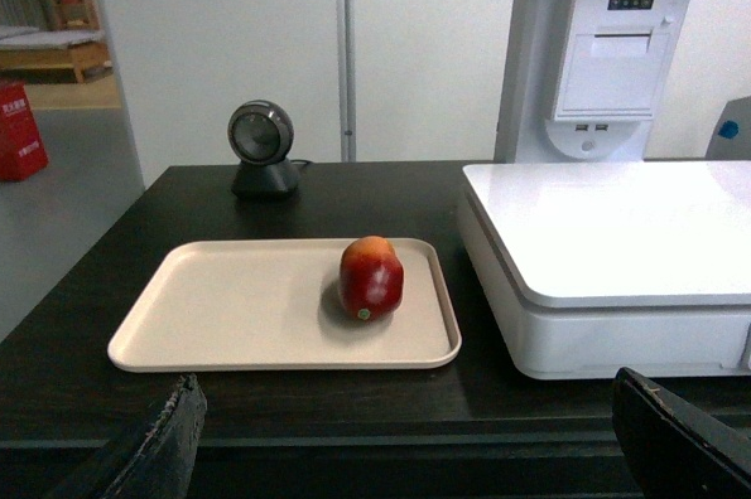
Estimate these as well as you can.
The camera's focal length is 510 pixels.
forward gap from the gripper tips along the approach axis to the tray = 13 inches
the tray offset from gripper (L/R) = 5 inches left
